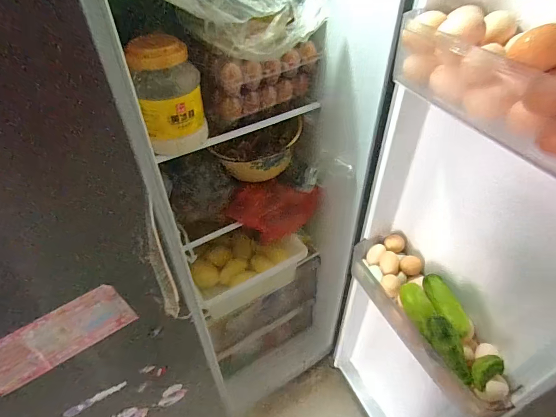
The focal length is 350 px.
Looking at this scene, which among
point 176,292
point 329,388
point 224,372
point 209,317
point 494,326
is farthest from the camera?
point 329,388

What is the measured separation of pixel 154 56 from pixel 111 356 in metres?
1.08

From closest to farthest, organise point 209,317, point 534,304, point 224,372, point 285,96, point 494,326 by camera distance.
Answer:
point 534,304, point 494,326, point 285,96, point 209,317, point 224,372

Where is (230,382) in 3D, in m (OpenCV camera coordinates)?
(-0.160, 0.590, 1.198)

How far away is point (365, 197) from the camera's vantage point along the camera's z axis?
815mm

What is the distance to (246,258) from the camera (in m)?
1.03

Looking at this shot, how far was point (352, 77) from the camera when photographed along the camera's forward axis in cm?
69.3

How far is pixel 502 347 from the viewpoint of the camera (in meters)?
0.61

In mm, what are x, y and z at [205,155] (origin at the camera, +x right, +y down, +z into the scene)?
(-171, -126, 830)

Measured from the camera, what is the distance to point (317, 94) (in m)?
0.79

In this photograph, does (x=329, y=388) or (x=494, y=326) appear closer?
(x=494, y=326)

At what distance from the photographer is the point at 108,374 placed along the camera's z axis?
48.31 inches

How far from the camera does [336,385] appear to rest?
129.9cm

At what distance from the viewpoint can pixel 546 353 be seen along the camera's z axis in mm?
544

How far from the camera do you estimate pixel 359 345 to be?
47.43 inches

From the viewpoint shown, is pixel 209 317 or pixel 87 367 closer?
pixel 209 317

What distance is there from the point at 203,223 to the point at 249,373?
66.4 centimetres

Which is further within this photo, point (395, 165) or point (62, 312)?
point (395, 165)

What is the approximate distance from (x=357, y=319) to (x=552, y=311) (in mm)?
731

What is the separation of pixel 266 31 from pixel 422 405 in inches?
42.63

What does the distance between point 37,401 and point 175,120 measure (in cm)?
110.2

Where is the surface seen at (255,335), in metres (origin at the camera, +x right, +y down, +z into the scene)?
(-0.078, 0.440, 1.225)

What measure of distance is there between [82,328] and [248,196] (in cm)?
52.6
